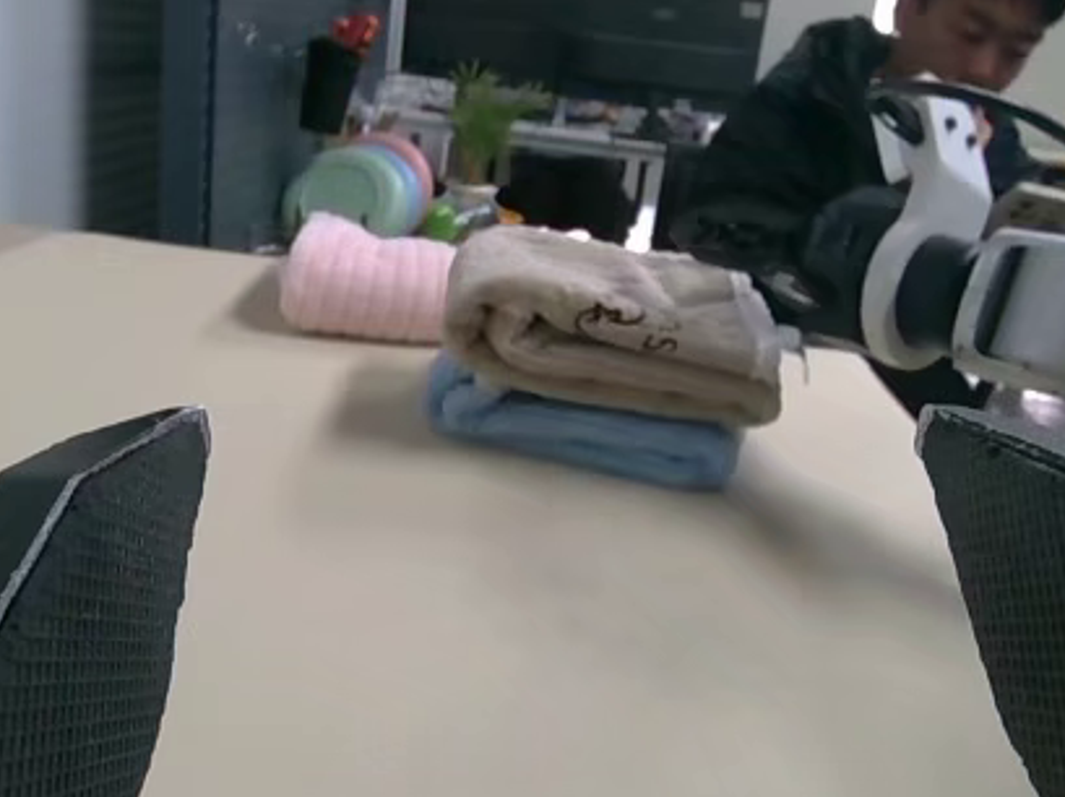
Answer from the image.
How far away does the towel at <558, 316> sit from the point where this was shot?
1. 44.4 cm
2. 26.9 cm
1
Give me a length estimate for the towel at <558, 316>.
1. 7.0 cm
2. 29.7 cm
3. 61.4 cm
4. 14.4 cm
4
